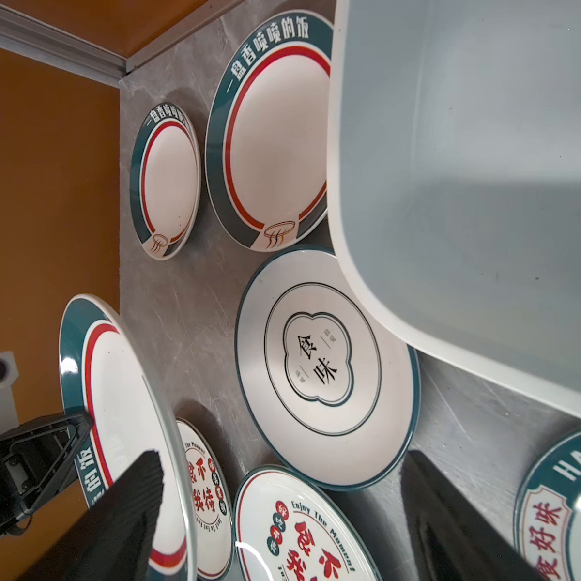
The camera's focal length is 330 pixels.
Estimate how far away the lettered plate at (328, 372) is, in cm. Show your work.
Actual size ≈ 19.9 cm
Edge pixels: (248, 285), (395, 463)
Size in the image = √((395 - 248)² + (463 - 285)²) = 231 px
Depth = focal length × actual size / size in the image = 330 × 19.9 / 231 = 28.4 cm
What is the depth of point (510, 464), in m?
0.210
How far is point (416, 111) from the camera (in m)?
0.219
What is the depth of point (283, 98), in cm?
31.9
